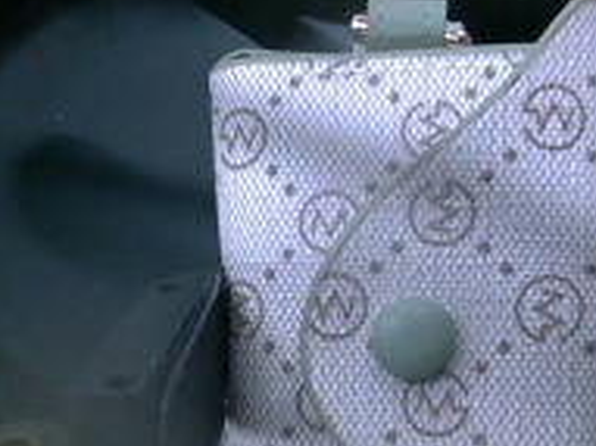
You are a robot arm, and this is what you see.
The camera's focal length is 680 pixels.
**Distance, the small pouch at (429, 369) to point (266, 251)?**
I'd say 0.026 m.

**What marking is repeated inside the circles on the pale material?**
A zigzag letter like an M or W.

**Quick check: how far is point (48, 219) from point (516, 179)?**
0.185 m

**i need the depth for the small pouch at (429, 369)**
Maybe 0.081 m.

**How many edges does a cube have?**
Twelve edges.

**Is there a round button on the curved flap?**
Yes, there is.

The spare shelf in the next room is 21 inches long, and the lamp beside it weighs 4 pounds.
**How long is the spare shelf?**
The spare shelf is 21 inches long.

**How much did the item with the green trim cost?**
The photo doesn't show its price, so I can't tell.

